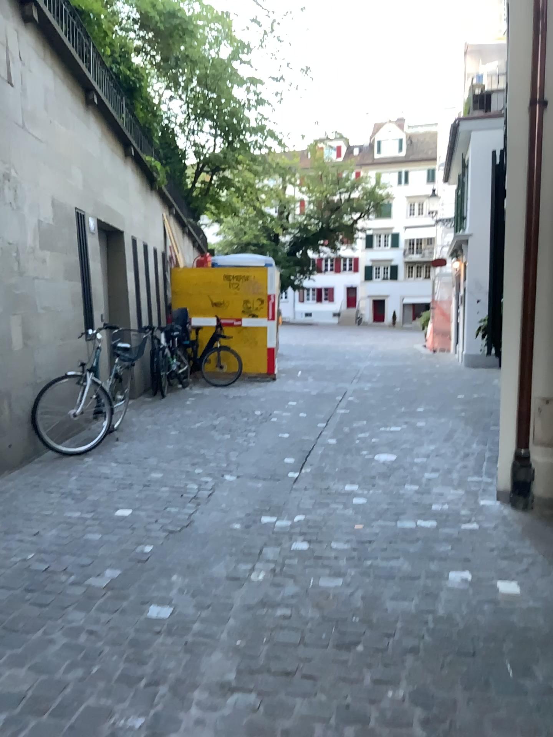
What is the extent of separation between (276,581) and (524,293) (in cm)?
220

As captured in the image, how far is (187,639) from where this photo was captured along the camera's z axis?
237 cm

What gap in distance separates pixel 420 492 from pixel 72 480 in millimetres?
2482

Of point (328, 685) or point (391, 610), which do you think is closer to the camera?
point (328, 685)

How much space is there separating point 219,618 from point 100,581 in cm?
64

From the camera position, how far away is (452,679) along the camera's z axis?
6.93 ft

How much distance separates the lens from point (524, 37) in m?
3.73

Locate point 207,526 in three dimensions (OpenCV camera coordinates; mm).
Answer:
(-402, 985, 3633)

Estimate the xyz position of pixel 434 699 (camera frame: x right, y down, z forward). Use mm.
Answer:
(521, 1108, 2004)

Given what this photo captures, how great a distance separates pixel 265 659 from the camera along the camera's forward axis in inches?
88.4

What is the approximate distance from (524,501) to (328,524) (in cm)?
124

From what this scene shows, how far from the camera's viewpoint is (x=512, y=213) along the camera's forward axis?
3787mm

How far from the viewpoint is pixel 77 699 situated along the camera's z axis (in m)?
1.97

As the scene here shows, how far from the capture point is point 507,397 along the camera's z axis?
12.5 ft

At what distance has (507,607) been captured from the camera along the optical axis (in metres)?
2.60

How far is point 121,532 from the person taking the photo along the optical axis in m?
3.45

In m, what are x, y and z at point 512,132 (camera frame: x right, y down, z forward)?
(1.47, -1.41, 3.80)

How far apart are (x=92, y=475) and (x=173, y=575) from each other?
190 cm

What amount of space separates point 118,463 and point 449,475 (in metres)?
2.61
